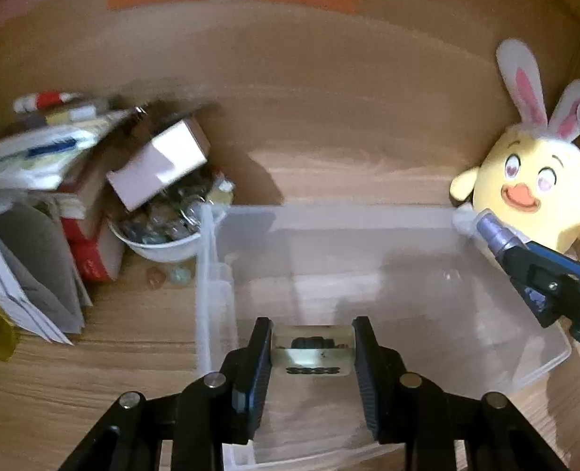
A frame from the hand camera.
distance from camera to pixel [294, 292] - 24.1 cm
direct distance pixel [132, 203]–pixel [523, 161] - 36.7 cm
measured depth of pixel [523, 161] - 22.3 cm
nearer item, pixel [425, 27] vs pixel [445, 100] - pixel [425, 27]
